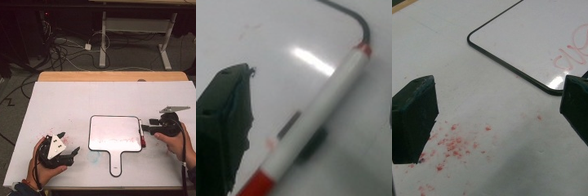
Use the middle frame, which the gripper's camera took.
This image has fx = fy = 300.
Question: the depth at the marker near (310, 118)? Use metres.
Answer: Around 0.145 metres.

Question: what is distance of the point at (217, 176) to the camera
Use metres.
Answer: Around 0.079 metres.

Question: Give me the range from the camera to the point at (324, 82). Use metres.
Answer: Around 0.153 metres.

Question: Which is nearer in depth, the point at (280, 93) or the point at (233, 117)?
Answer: The point at (233, 117).

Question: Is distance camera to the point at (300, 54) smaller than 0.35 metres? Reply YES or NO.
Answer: YES.

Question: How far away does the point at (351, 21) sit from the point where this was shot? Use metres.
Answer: Around 0.166 metres.

